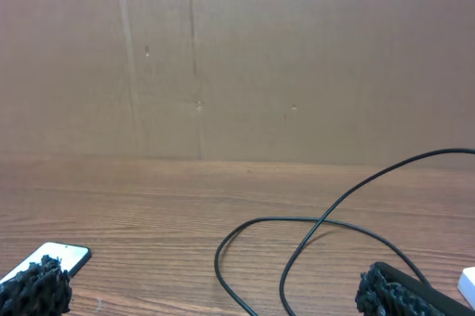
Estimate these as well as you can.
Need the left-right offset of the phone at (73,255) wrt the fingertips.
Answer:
Probably 18.7 centimetres left.
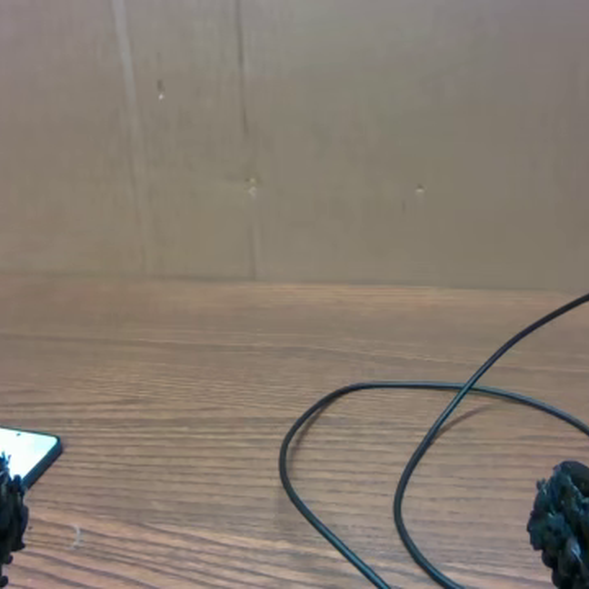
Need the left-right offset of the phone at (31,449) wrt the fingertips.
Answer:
Probably 18.7 centimetres left.
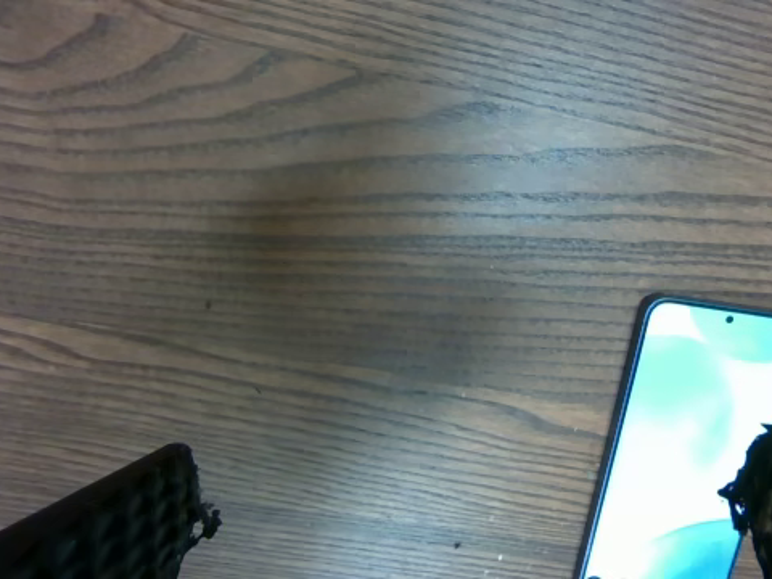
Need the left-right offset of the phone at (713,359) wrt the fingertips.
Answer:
Probably 11.2 centimetres right.
